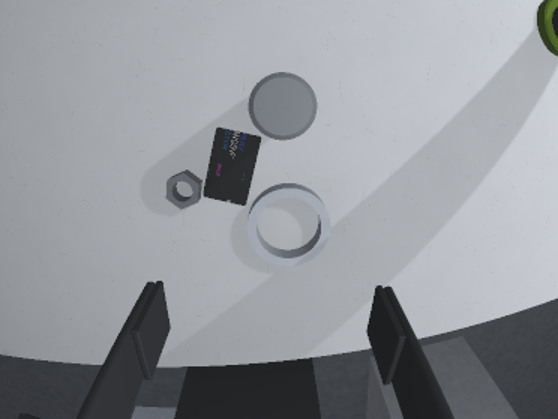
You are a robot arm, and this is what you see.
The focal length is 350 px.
the can @ (x=282, y=105) distance from viewpoint	253 millimeters
the nut @ (x=177, y=195) z-depth	402 millimeters
the card @ (x=231, y=165) depth value	401 millimeters
the spot at pixel (x=93, y=259) z distance from camera	437 millimeters
the spot at pixel (x=279, y=382) depth (from camera)	1348 millimeters
Distance (the can @ (x=282, y=105), the nut @ (x=177, y=195))	203 millimeters
distance between the card @ (x=231, y=165) and the spot at pixel (x=246, y=123)	52 millimeters
the spot at pixel (x=234, y=280) depth (from camera)	450 millimeters
